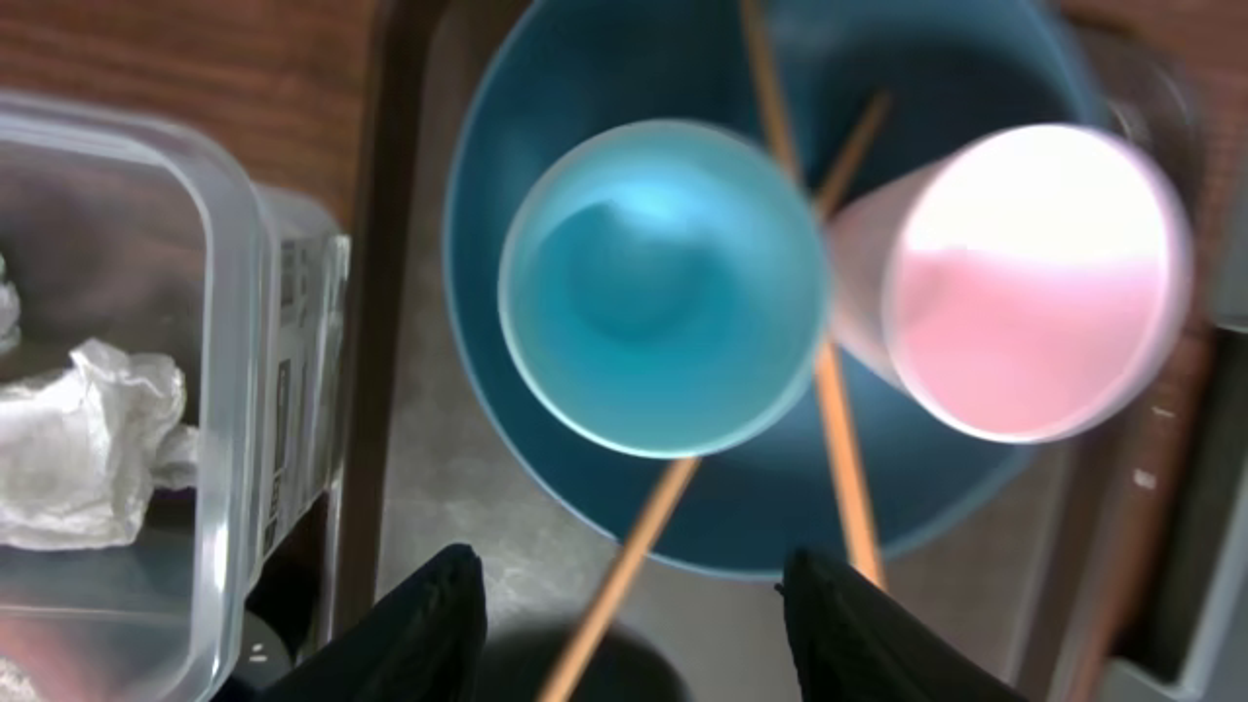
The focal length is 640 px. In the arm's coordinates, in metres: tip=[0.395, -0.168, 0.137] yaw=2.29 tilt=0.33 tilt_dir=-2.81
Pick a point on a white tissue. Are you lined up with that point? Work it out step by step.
White tissue: pixel (88, 420)
Going straight down, the gripper lands at: (576, 385)
Offset right in the picture ≈ -0.144 m
Offset up in the picture ≈ -0.002 m
Picture right, in the arm's axes = (cos(yaw), sin(yaw)) = (cos(2.29), sin(2.29)) = (-0.659, 0.752)
Picture up, in the arm's axes = (-sin(yaw), cos(yaw)) = (-0.752, -0.659)
Move = offset right · picture right + offset up · picture up = -0.144 · (-0.659, 0.752) + (-0.002) · (-0.752, -0.659) = (0.096, -0.107) m
New position = tip + move = (0.395, -0.168) + (0.096, -0.107) = (0.491, -0.275) m
Length of the move = √(0.096² + (-0.107)²) = 0.144 m
Lined up (within 0.02 m)? 0.144 ≥ 0.02, so no
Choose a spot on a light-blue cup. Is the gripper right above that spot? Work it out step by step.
Light-blue cup: pixel (665, 283)
Going straight down, the gripper lands at: (576, 385)
Offset right in the picture ≈ 0.032 m
Offset up in the picture ≈ 0.038 m
Picture right, in the arm's axes = (cos(yaw), sin(yaw)) = (cos(2.29), sin(2.29)) = (-0.659, 0.752)
Picture up, in the arm's axes = (-sin(yaw), cos(yaw)) = (-0.752, -0.659)
Move = offset right · picture right + offset up · picture up = 0.032 · (-0.659, 0.752) + 0.038 · (-0.752, -0.659) = (-0.050, -0.001) m
New position = tip + move = (0.395, -0.168) + (-0.050, -0.001) = (0.345, -0.169) m
Length of the move = √((-0.050)² + (-0.001)²) = 0.050 m
Lined up (within 0.02 m)? 0.050 ≥ 0.02, so no
